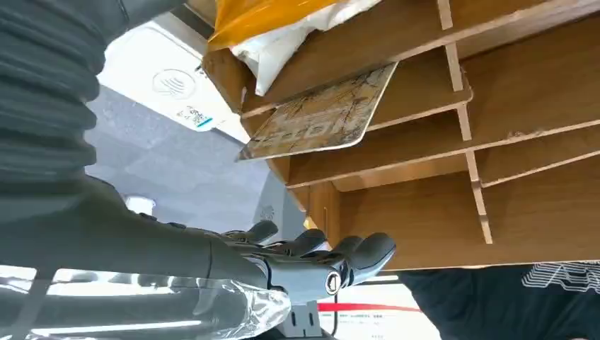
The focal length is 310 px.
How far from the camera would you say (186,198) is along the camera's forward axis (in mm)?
2863

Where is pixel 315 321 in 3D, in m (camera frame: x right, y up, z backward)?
(0.059, -0.598, -1.227)

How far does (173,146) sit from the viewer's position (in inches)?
76.54

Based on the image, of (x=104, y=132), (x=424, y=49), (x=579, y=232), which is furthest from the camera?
(x=104, y=132)

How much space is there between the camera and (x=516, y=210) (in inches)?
7.29

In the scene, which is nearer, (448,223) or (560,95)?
(560,95)

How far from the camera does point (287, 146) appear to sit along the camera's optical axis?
0.106 m

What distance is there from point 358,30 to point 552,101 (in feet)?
0.293

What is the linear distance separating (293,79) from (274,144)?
0.047m

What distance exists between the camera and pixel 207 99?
0.228 meters

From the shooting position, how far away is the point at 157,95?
0.224 metres

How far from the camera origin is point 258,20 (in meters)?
0.133

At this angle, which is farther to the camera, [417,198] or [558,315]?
[558,315]

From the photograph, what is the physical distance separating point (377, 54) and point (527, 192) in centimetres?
13.9

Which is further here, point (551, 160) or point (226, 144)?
point (226, 144)

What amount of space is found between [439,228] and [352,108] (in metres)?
0.136

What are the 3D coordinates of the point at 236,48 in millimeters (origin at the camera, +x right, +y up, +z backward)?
(-29, 57, -140)

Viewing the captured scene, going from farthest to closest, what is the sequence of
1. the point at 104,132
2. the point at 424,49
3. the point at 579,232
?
1. the point at 104,132
2. the point at 579,232
3. the point at 424,49

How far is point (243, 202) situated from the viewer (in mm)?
2921

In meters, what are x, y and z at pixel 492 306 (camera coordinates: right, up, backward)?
(0.401, -0.280, -0.635)

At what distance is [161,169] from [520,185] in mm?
2398

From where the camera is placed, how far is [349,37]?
137mm

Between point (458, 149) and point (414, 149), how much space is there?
20 millimetres
